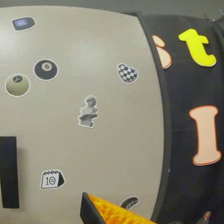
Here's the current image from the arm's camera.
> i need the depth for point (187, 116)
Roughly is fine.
80 cm
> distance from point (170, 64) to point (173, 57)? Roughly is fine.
6 cm
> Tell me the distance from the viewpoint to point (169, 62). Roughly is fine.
83 cm
